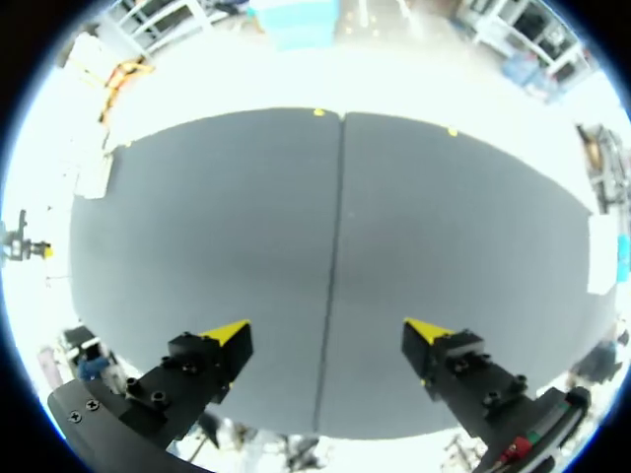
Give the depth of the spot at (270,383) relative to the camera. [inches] 12.9
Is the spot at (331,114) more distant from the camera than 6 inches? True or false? true
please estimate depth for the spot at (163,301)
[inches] 13.4
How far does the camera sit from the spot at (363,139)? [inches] 13.1
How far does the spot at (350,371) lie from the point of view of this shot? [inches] 12.7
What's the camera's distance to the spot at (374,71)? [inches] 13.1
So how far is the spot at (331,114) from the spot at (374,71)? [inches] 6.6
